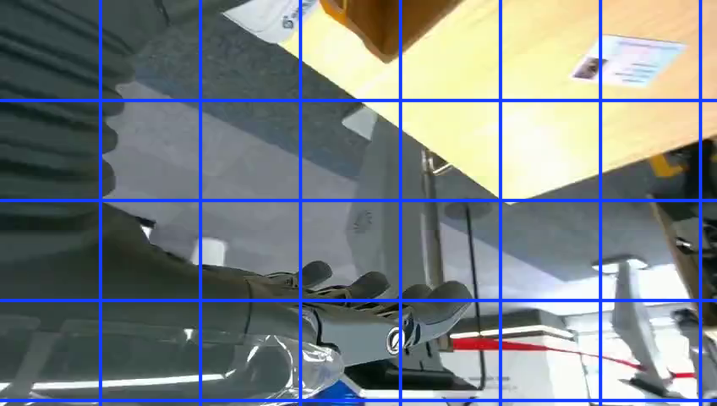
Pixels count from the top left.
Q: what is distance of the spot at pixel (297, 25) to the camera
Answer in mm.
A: 287 mm
